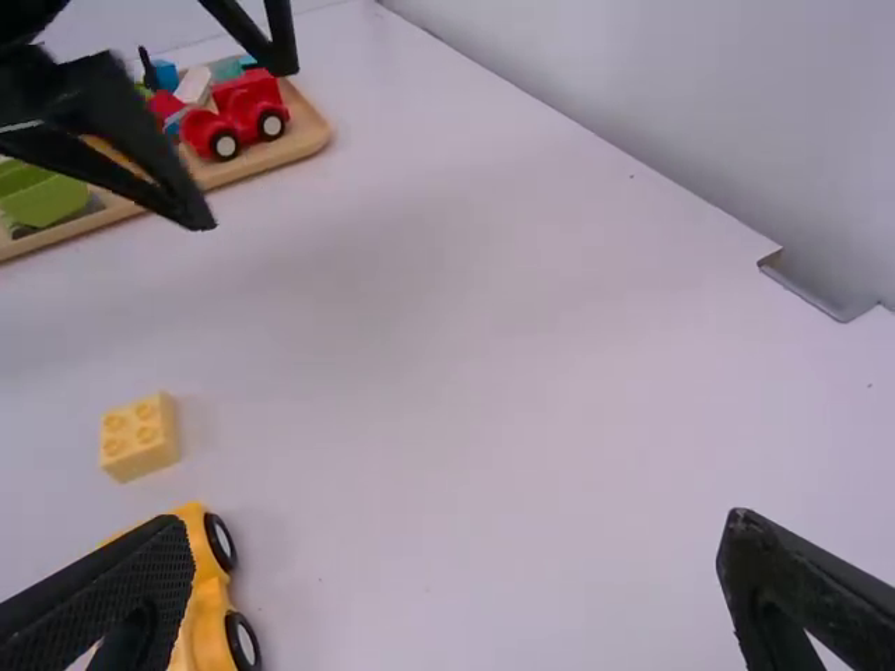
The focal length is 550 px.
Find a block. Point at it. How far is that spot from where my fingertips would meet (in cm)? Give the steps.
Where the fingertips would meet: at (453, 543), depth ≈ 9.5 cm
Block: at (137, 434), depth ≈ 28.1 cm
Forward = object depth - fingertip depth = 28.1 - 9.5 = 18.6 cm
Right of the fingertips ≈ -16.2 cm
Down from the fingertips ≈ 1.3 cm
Straight-line distance = √(forward² + right² + down²) = √(18.6² + (-16.2)² + 1.3²) = 24.7 cm
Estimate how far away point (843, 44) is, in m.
0.306
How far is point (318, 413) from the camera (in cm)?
30.5
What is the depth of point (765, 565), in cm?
8.0
